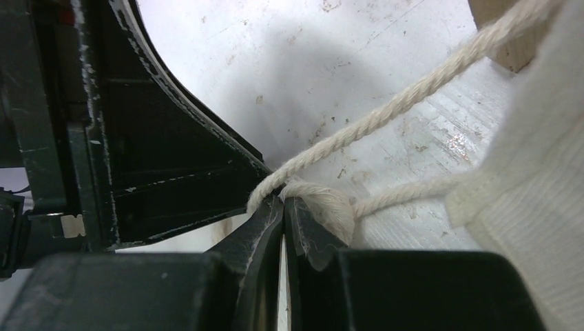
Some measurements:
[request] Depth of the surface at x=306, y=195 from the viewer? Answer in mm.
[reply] Looks like 162 mm.
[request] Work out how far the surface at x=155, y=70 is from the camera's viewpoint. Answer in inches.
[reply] 4.1 in, roughly.
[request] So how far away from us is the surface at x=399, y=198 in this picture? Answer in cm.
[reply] Approximately 13.8 cm.
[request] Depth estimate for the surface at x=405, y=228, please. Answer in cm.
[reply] 13.4 cm or so.
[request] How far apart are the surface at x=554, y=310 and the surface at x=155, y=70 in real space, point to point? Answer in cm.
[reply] ~15.7 cm
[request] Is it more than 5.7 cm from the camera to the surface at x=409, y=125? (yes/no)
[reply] Yes.
